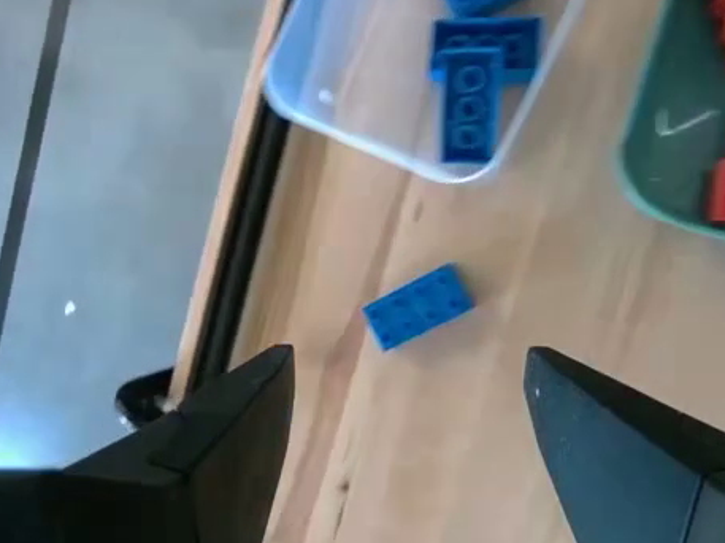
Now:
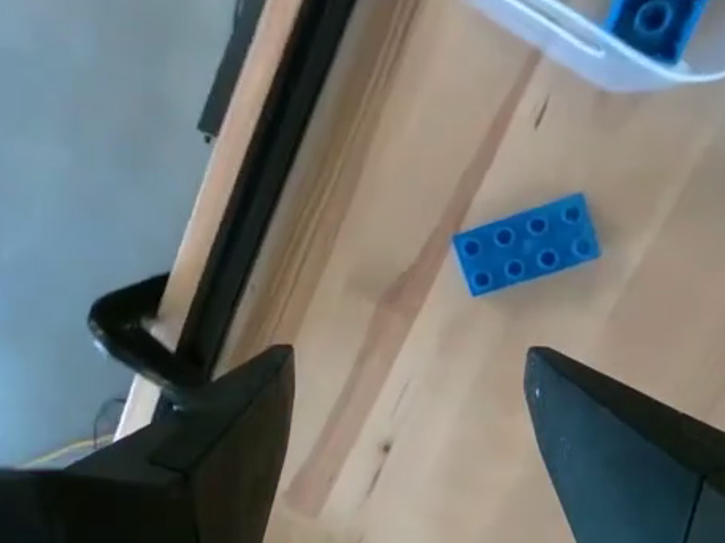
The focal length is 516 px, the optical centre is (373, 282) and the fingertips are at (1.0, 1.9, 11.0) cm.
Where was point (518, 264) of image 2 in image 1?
[410, 323]
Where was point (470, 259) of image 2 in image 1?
[375, 323]
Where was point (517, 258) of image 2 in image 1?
[409, 317]
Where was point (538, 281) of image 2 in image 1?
[428, 334]
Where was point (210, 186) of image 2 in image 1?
[200, 280]
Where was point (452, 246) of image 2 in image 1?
[364, 315]
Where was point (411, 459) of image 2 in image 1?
[366, 495]
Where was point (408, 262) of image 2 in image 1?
[340, 334]
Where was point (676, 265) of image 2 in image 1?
[538, 309]
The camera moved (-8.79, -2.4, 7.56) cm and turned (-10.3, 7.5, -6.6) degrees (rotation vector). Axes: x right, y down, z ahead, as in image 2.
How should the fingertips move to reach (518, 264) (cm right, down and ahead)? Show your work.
Same point in image 1: (410, 323)
Lens distortion: small
Without the rotation = (410, 323) rotated by (10.3, -7.5, 6.6) degrees = (343, 230)
Parallax in x = 343 − 518 = -175 px
Pixels from centre = 343 − 373 = -30 px
Depth = (focal length × move right − pixels from centre × move ahead) / parallax = (516 × (-8.79) − (-30) × 7.56) / (-175) = (-4535.64 − (-226.8)) / (-175) = -4308.84 / (-175) = 24.6 cm
Right of the camera = (x − centre x) × depth / focal length = (518 − 373) × 24.6 / 516 = 6.9 cm
Down from the camera = (y − centre y) × depth / focal length = (264 − 282) × 24.6 / 516 = -0.9 cm
Offset = (right, down, depth) − fingertips = (6.9, -0.9, 24.6) − (1.0, 1.9, 11.0) = (5.9, -2.8, 13.6) cm
If I closed now, would that point be between the fingertips? no
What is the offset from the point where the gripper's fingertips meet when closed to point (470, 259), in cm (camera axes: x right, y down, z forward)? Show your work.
Same point in image 1: (375, 323)
Lens distortion: small
Without the rotation = (375, 323) rotated by (10.3, -7.5, 6.6) degrees = (308, 226)
Parallax in x = 308 − 470 = -162 px
Pixels from centre = 308 − 373 = -65 px
Depth = (focal length × move right − pixels from centre × move ahead) / parallax = (516 × (-8.79) − (-65) × 7.56) / (-162) = (-4535.64 − (-491.4)) / (-162) = -4044.24 / (-162) = 25.0 cm
Right of the camera = (x − centre x) × depth / focal length = (470 − 373) × 25.0 / 516 = 4.7 cm
Down from the camera = (y − centre y) × depth / focal length = (259 − 282) × 25.0 / 516 = -1.1 cm
Offset = (right, down, depth) − fingertips = (4.7, -1.1, 25.0) − (1.0, 1.9, 11.0) = (3.7, -3.0, 14.0) cm
If I closed now, would that point be between the fingertips? no
